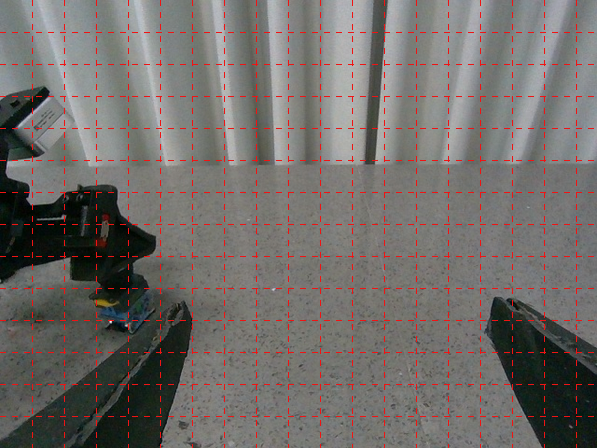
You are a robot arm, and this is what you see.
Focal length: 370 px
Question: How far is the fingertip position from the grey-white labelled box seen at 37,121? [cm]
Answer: The grey-white labelled box seen at 37,121 sits 23.9 centimetres from the gripper's fingertips.

